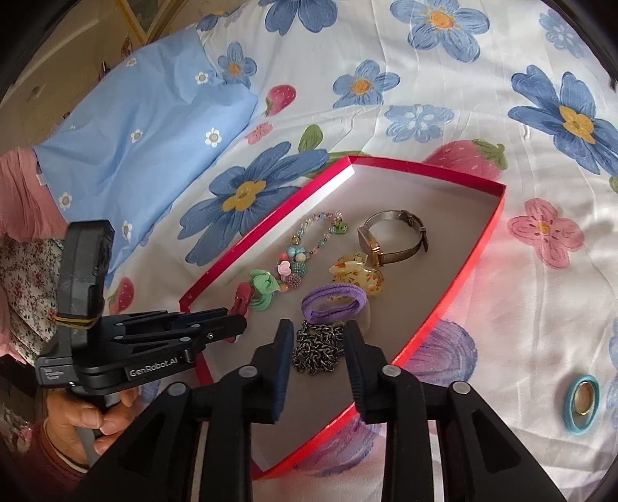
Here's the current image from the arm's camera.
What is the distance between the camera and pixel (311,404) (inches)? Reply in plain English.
The camera sees pixel (311,404) at a depth of 5.5 inches.
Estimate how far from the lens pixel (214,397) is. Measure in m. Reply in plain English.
Relative to the camera, pixel (214,397) sits at a depth of 0.070 metres.
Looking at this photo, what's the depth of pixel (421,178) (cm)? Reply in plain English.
The z-distance from the camera to pixel (421,178) is 22.8 centimetres.
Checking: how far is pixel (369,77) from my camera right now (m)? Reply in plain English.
The estimated depth of pixel (369,77) from the camera is 0.355 metres.
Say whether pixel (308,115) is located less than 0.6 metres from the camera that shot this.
yep
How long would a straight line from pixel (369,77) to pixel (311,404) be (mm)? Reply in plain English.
The direct distance between pixel (369,77) and pixel (311,404) works out to 523 millimetres.
